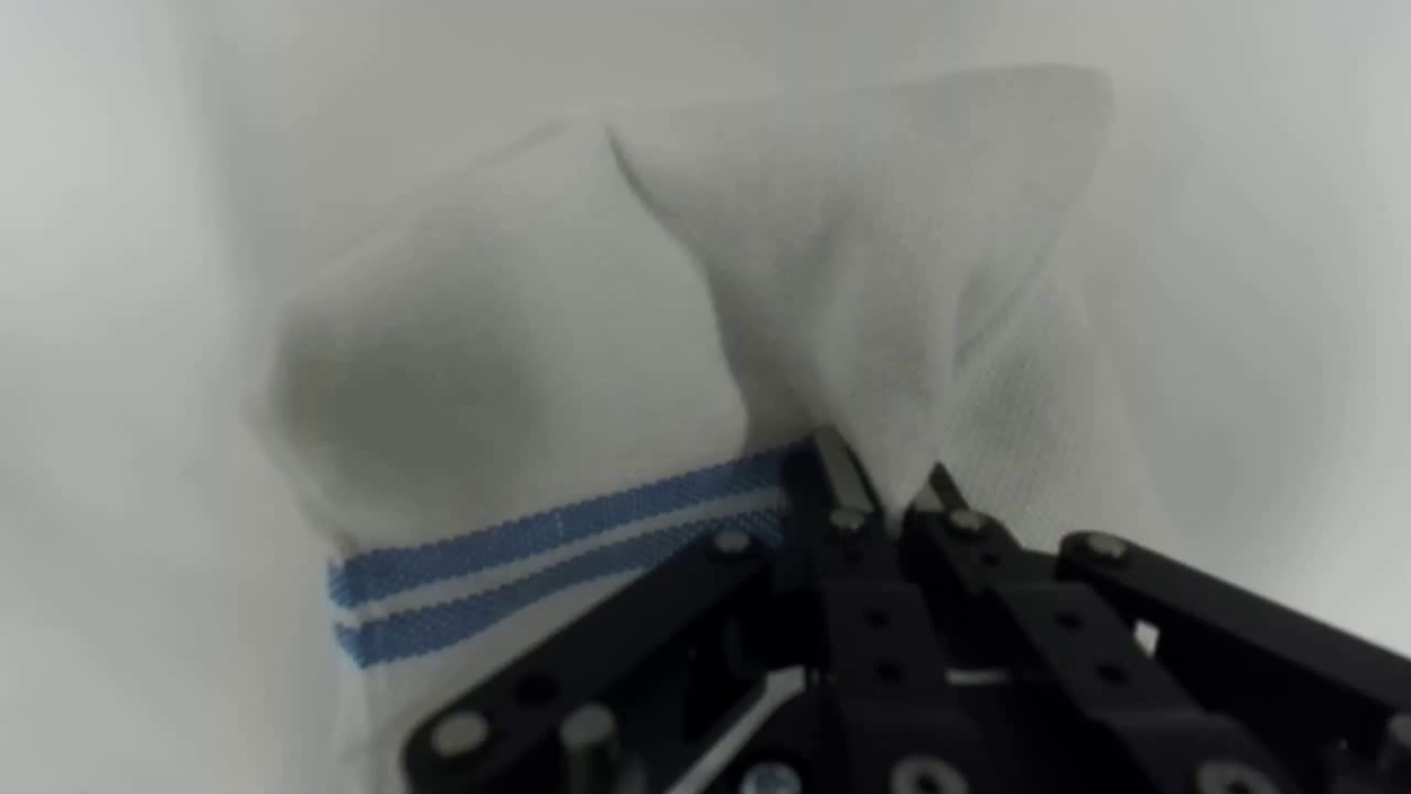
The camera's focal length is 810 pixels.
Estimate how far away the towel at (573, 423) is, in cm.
15.8
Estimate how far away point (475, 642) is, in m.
0.159
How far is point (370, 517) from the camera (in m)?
0.157
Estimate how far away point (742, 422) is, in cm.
16.3
